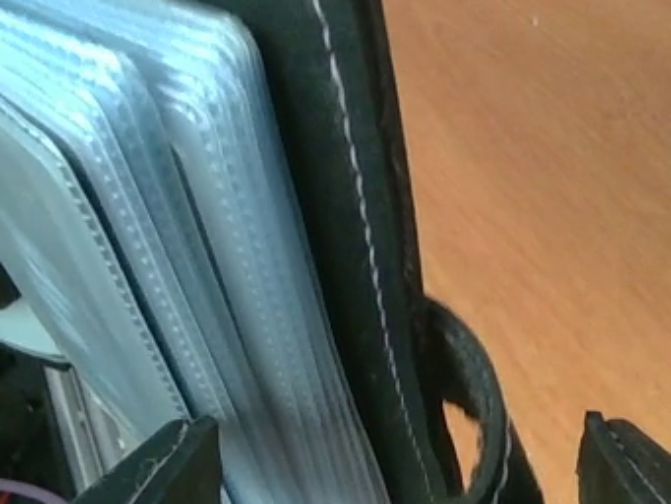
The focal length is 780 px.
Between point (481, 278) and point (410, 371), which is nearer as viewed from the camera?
point (410, 371)

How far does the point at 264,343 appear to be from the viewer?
104mm

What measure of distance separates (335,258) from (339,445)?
33 mm

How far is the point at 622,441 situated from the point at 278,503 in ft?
0.197

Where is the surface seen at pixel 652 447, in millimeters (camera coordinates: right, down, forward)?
(33, 20, 80)

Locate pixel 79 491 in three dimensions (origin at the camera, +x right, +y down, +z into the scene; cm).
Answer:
(-16.1, 15.0, 51.6)

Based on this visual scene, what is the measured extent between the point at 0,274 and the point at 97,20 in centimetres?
7.5

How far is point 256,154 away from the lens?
0.282 feet

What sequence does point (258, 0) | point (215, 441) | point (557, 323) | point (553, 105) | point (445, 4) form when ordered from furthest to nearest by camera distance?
point (445, 4), point (553, 105), point (557, 323), point (215, 441), point (258, 0)

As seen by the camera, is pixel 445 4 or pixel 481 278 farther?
pixel 445 4

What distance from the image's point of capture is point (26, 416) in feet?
1.761

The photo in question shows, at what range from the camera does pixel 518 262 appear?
469 mm

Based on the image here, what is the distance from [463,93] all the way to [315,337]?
1.549 feet

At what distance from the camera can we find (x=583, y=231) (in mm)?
460

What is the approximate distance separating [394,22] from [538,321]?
0.292 meters

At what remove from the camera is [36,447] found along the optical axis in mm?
538

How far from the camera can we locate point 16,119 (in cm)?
8.8

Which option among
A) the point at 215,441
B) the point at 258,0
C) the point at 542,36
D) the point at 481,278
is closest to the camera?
the point at 258,0

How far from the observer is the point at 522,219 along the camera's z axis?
1.584ft

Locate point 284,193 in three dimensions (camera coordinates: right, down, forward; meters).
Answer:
(-0.006, -0.007, 0.091)

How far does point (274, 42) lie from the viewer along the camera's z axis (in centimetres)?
8.0

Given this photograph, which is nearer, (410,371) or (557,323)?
(410,371)

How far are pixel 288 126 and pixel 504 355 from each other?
379 mm
